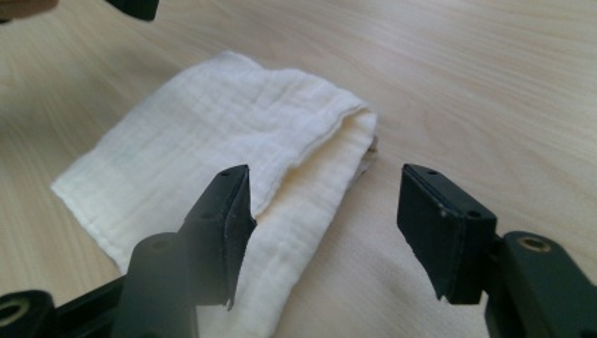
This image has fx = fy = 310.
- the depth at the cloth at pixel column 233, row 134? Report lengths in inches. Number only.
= 6.6
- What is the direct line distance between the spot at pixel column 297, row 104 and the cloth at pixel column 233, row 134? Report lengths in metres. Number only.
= 0.039
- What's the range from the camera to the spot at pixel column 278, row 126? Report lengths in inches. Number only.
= 6.2
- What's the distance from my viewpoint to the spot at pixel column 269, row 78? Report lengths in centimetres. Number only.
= 16.9
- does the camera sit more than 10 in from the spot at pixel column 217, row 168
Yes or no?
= No.
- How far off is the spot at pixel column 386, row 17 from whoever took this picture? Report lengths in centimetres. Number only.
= 23.9
